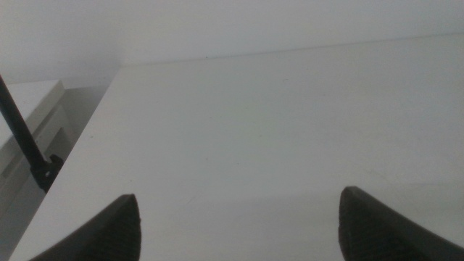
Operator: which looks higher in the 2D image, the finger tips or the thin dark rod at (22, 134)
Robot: the thin dark rod at (22, 134)
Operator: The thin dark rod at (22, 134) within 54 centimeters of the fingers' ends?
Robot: yes
